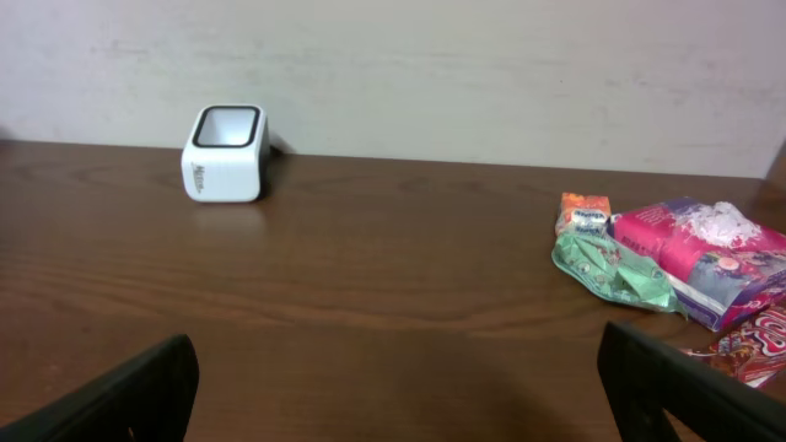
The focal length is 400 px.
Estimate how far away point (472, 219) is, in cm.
47.9
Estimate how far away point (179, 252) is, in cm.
40.0
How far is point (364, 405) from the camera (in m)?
0.265
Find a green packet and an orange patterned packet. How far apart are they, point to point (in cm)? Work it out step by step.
Green packet: pixel (620, 275), depth ≈ 33.4 cm
Orange patterned packet: pixel (585, 210), depth ≈ 43.6 cm
Offset in the image plane ≈ 6.1 cm
Depth offset = 43.6 − 33.4 = 10.2 cm
Distance = √(offset in the image plane² + depth offset²) = √(6.1² + 10.2²) = 11.9 cm
